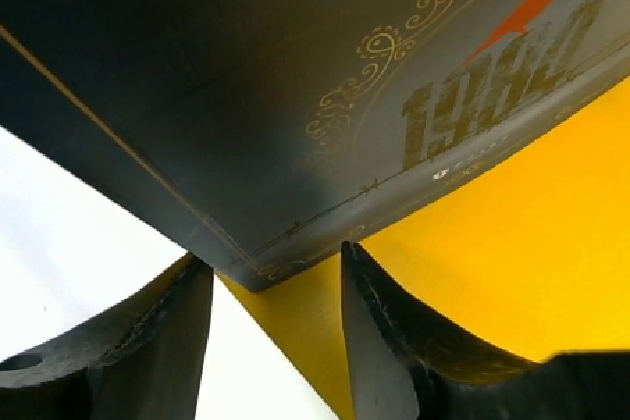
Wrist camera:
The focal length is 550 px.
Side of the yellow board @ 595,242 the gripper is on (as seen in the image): left
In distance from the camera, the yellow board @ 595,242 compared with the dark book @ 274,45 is farther.
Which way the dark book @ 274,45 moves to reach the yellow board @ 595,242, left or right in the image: right.
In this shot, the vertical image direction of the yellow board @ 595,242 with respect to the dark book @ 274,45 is down.
